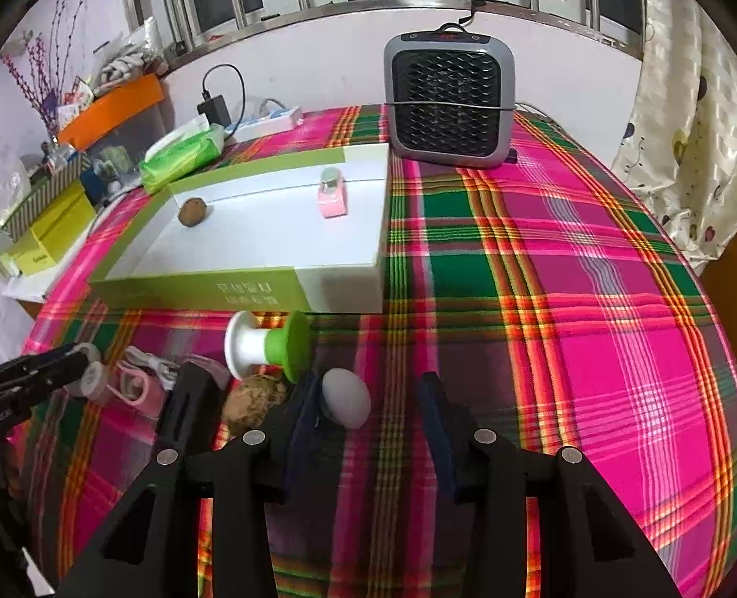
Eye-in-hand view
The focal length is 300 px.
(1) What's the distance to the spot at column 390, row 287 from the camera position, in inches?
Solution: 6.6
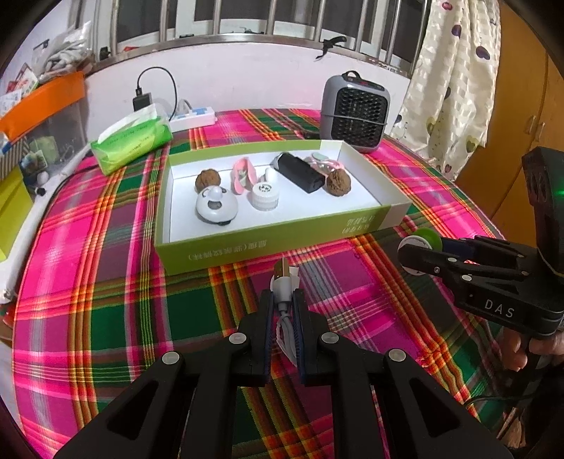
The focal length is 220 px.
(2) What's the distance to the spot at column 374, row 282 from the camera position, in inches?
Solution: 6.8
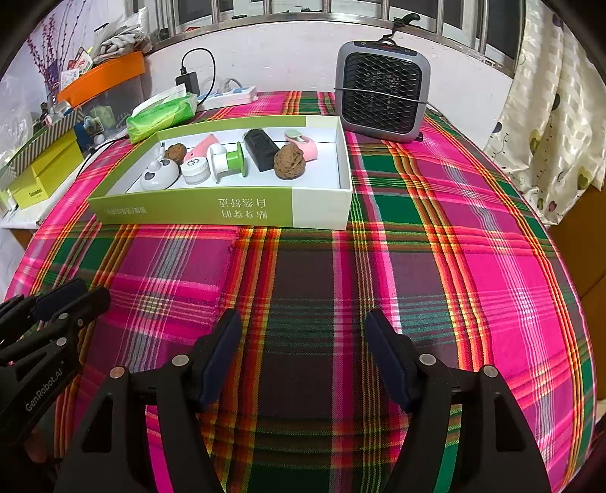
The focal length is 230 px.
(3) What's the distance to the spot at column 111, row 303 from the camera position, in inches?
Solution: 5.0
